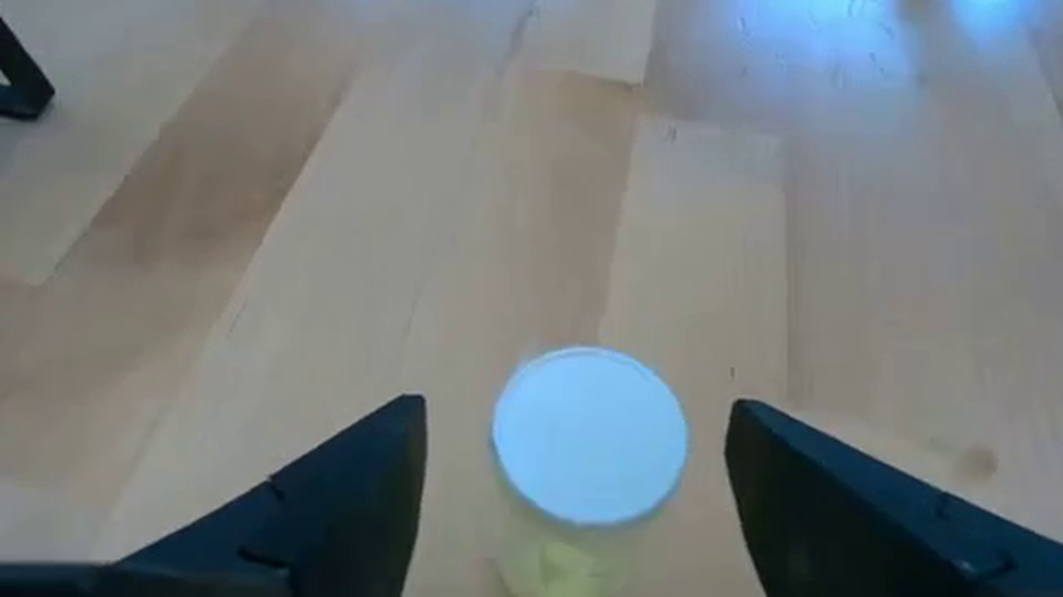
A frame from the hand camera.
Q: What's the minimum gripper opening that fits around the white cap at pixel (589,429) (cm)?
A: Roughly 2.6 centimetres.
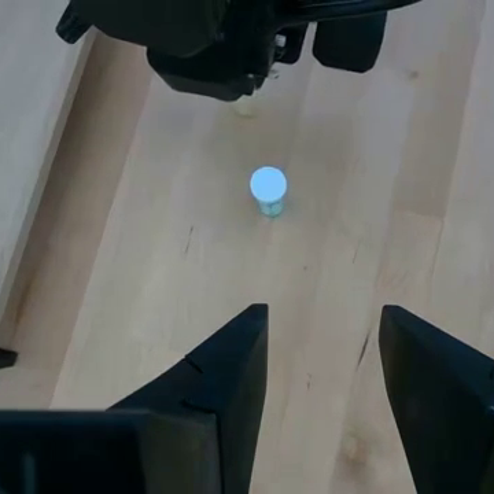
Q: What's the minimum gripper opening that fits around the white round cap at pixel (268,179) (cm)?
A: Roughly 2.6 centimetres.
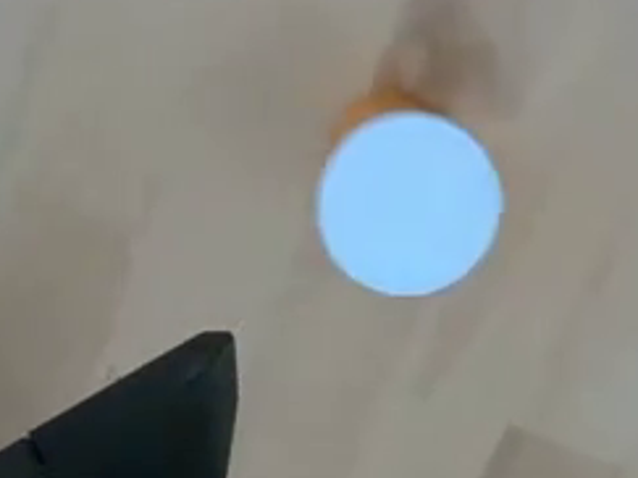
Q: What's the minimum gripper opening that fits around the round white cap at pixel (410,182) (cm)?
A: Roughly 4.5 centimetres.
